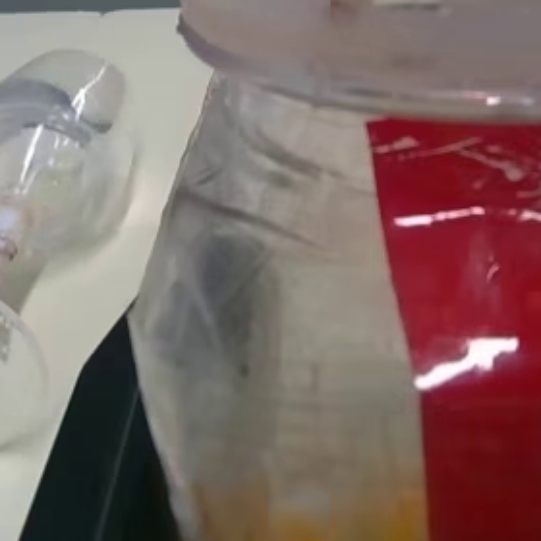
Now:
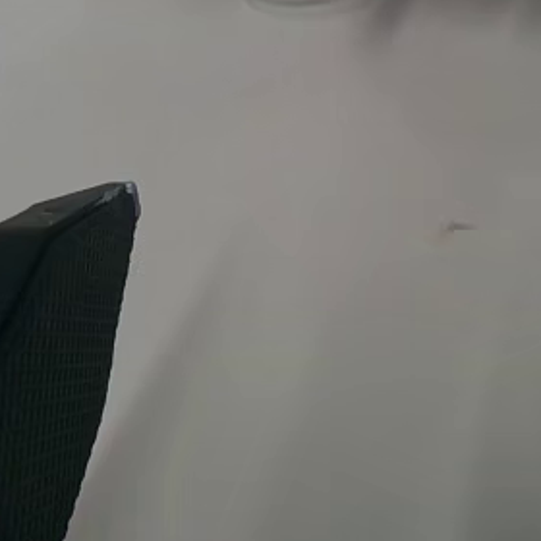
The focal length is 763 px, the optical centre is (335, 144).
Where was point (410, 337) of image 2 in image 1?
out of view
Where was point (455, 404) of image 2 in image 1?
out of view
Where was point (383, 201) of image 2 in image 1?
out of view
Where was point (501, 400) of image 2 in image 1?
out of view
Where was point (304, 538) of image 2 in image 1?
out of view
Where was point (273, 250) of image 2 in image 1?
out of view
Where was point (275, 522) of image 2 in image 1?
out of view
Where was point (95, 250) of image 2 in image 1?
on the gripper
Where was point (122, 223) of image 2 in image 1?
on the gripper
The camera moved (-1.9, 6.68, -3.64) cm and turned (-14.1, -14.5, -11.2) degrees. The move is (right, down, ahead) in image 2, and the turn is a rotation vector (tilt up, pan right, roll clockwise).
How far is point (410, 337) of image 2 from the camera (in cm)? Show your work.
Same point in image 1: out of view, so can't triangulate
Depth by eye: about 17.9 cm
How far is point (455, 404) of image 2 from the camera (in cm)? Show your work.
Same point in image 1: out of view, so can't triangulate
Depth by eye: about 16.6 cm
